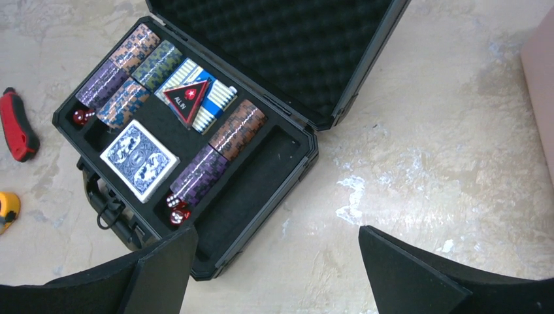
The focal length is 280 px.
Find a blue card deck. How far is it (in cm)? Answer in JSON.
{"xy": [137, 156], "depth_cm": 35.2}
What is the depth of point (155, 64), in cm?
37.2
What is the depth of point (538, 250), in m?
0.30
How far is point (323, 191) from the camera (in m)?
0.36
